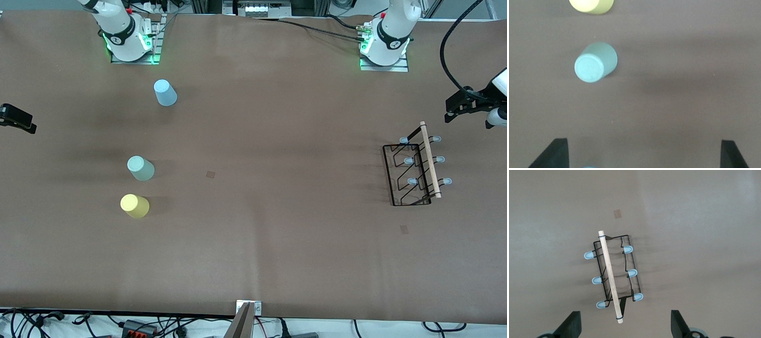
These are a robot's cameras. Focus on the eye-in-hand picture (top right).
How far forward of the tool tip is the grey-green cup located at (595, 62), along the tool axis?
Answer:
32.0 cm
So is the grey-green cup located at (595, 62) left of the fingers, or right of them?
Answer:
left
